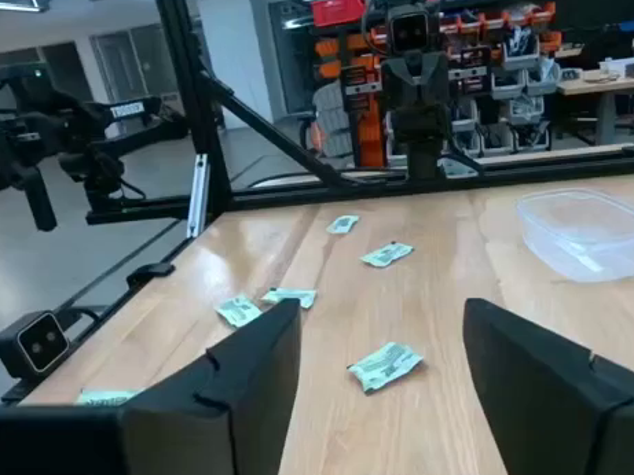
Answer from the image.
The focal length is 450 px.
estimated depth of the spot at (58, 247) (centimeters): 348
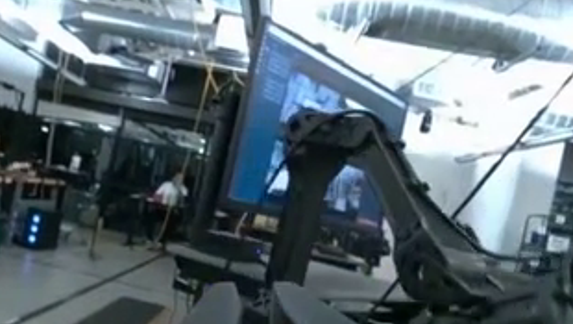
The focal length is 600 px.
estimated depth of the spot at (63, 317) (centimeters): 363
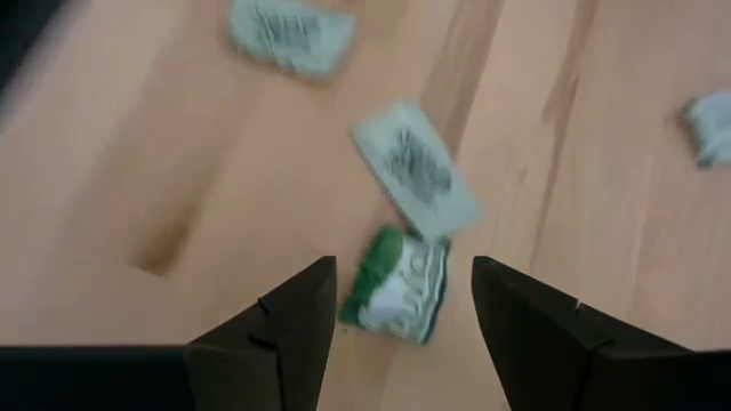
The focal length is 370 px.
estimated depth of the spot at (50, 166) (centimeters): 15
